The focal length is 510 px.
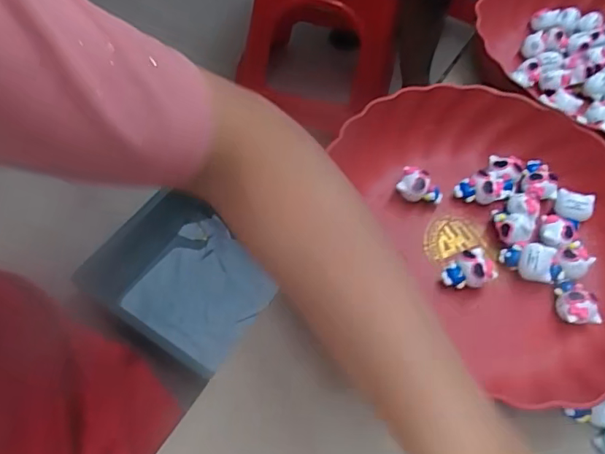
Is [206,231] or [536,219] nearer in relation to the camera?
[536,219]

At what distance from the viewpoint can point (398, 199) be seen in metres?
0.400

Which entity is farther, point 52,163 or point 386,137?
point 386,137

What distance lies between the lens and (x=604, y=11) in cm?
54.0

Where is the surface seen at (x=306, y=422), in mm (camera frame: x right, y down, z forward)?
(2, 115, 303)

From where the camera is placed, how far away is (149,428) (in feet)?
1.350

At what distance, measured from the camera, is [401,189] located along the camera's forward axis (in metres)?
0.393

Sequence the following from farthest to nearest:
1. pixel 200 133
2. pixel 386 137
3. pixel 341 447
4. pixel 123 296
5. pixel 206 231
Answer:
pixel 206 231 > pixel 123 296 > pixel 386 137 > pixel 341 447 > pixel 200 133

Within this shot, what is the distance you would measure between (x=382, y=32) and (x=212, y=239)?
0.678 m

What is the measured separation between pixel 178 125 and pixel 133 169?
0.029 metres

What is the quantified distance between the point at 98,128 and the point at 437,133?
0.287m

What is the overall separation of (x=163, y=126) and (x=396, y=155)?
232 millimetres

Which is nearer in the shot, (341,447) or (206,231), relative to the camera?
(341,447)

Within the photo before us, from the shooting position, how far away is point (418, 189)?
0.389 m

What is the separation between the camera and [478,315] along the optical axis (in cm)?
35.6

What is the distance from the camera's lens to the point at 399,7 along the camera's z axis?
3.931 feet

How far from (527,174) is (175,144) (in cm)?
29.9

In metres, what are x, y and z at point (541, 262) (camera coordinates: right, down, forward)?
(0.167, 0.025, 0.363)

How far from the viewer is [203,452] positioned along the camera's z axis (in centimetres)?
29.4

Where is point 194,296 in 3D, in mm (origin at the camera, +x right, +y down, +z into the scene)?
(-233, 150, 1098)

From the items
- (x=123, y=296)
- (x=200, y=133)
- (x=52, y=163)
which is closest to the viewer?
(x=52, y=163)

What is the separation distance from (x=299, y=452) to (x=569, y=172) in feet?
0.985

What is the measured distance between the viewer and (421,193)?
38.9cm
